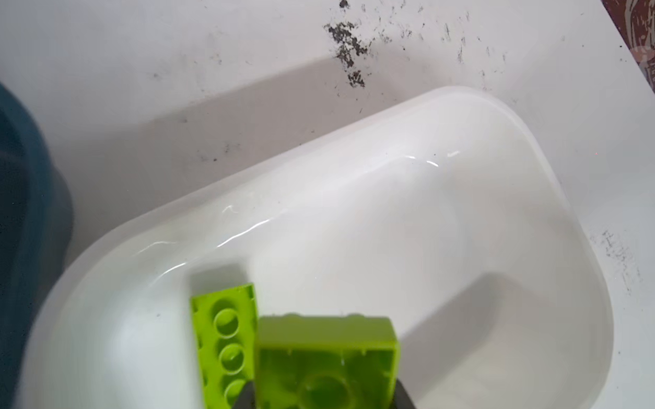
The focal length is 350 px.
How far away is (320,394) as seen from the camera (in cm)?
7.9

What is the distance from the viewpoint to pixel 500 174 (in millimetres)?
215

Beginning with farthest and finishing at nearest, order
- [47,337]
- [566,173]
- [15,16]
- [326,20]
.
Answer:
[566,173]
[326,20]
[15,16]
[47,337]

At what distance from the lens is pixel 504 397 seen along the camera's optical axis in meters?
0.198

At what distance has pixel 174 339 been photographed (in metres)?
0.176

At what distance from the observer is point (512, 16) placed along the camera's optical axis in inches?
11.92

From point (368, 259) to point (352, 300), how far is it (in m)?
0.025

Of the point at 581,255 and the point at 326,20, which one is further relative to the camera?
the point at 326,20

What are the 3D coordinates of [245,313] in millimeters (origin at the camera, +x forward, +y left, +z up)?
(179, 42, -51)

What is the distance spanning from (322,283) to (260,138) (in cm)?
8.8

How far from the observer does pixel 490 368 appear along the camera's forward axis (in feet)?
0.733

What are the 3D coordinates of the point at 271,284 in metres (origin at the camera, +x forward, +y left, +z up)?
(0.195, 0.031, -0.041)

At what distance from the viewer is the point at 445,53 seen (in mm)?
272

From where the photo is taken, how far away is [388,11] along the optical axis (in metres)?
0.261

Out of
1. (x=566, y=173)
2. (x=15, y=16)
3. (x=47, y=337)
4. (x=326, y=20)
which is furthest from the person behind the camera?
(x=566, y=173)

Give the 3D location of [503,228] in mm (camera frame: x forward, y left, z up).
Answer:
(231, -113, -14)

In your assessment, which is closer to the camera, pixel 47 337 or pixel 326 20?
pixel 47 337

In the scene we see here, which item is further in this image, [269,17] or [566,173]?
[566,173]

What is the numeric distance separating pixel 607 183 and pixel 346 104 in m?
0.241

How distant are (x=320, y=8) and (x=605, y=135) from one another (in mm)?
269

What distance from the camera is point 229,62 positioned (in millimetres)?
214

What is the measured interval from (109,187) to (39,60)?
0.074 meters

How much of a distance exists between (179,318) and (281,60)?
0.156 metres
